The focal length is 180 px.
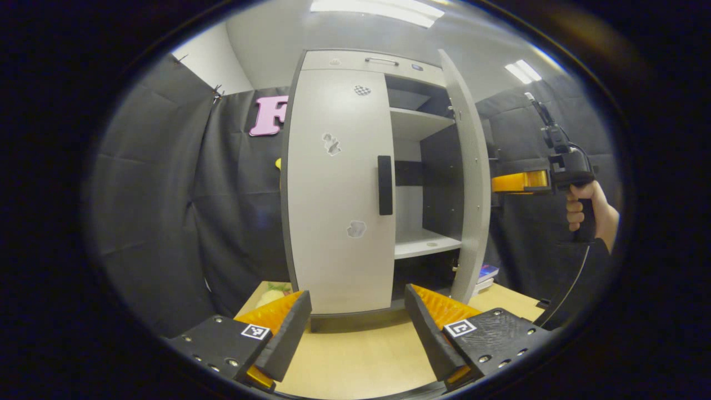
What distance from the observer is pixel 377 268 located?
447mm

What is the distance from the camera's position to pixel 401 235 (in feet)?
2.221

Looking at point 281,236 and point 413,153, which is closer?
point 413,153

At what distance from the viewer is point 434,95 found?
0.513m

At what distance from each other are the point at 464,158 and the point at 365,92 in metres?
0.365

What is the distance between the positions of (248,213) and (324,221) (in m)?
0.684

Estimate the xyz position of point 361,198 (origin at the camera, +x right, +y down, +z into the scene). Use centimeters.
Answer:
(1.8, -1.1, 42.5)

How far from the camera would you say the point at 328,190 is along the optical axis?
41.0 cm

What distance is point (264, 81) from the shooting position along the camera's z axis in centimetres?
175.0

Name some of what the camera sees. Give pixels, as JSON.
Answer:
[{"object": "wooden worktop", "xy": [360, 361]}, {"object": "shoe cabinet", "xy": [360, 61]}]

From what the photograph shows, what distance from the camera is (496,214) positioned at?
794 mm

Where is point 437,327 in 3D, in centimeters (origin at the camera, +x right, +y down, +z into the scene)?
(5.0, 8.5, 7.2)

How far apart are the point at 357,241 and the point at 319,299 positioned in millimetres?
231

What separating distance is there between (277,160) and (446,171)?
828 mm

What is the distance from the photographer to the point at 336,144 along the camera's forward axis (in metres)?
0.404

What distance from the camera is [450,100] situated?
0.445 metres

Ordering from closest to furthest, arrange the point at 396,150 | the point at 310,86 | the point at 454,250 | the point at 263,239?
the point at 310,86 < the point at 454,250 < the point at 396,150 < the point at 263,239
